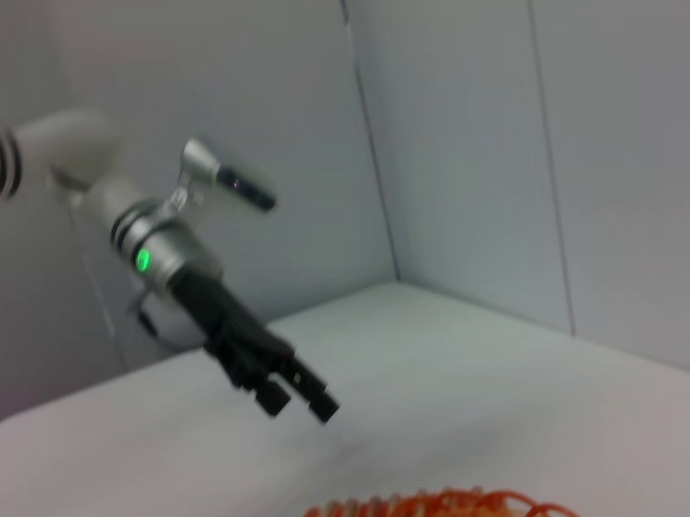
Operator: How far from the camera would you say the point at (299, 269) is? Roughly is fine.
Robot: 104 centimeters
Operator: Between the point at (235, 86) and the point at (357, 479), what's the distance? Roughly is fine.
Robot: 64 centimeters
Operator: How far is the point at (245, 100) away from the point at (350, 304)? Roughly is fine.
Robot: 34 centimeters
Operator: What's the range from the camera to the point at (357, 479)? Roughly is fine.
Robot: 54 centimeters
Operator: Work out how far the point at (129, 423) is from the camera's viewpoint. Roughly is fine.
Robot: 76 centimeters
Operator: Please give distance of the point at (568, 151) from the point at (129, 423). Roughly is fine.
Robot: 56 centimeters
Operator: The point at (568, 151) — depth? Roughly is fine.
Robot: 65 centimeters
